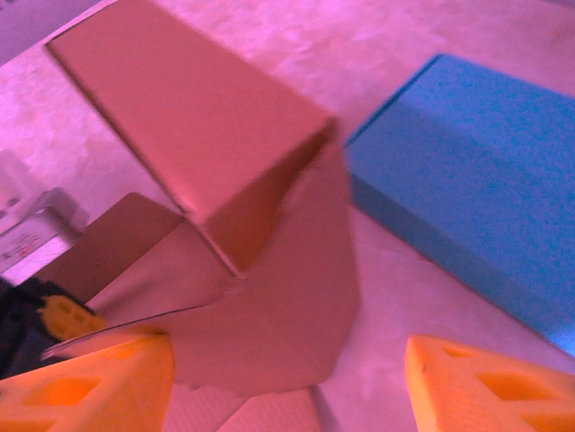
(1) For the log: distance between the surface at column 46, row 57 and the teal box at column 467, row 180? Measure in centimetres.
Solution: approx. 56.3 centimeters
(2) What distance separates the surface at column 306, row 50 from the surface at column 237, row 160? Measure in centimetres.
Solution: approx. 30.3 centimeters
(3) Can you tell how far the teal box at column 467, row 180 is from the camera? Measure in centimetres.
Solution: approx. 21.3 centimeters
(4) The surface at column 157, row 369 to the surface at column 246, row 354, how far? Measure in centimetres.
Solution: approx. 5.1 centimeters
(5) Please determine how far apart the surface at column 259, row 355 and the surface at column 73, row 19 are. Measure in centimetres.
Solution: approx. 67.0 centimeters
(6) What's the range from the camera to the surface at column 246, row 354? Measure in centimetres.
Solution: approx. 13.0 centimeters
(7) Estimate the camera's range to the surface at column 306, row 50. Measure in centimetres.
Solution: approx. 35.8 centimeters
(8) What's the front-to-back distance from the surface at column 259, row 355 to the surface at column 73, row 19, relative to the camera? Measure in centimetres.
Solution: approx. 43.6 centimeters
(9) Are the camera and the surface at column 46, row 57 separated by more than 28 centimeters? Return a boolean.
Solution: true
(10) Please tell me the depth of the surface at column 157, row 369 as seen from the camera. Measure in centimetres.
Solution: approx. 8.3 centimeters
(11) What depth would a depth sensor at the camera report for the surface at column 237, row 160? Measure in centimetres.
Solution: approx. 10.0 centimeters
